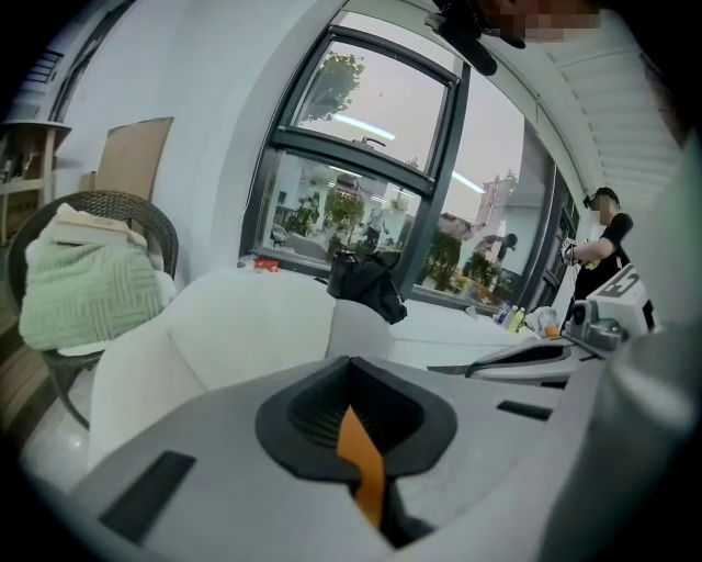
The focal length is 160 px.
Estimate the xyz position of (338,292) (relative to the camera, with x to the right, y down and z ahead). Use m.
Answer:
(-0.042, 0.056, 0.650)

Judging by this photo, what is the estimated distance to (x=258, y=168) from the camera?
64.0 cm

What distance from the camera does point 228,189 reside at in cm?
49.5

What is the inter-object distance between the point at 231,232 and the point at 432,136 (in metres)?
1.18

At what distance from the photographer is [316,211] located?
875 mm

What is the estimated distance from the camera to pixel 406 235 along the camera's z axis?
968 millimetres

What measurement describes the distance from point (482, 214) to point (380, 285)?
1.02 m

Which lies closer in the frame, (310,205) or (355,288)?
(355,288)

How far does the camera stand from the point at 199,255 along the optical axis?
0.49 meters

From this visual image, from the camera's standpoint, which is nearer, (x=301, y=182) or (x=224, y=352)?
(x=224, y=352)

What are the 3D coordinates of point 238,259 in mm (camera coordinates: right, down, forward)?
(-547, -94, 732)

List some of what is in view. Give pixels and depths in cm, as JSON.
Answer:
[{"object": "black bag", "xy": [366, 285], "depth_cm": 60.8}]

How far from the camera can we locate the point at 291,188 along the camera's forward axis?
0.81 meters

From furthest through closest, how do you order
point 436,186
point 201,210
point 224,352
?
point 436,186 → point 201,210 → point 224,352

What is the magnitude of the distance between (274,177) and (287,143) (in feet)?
0.64

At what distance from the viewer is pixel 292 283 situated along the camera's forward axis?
47.6 centimetres

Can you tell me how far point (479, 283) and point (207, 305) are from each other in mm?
1658

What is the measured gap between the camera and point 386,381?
6.8 cm
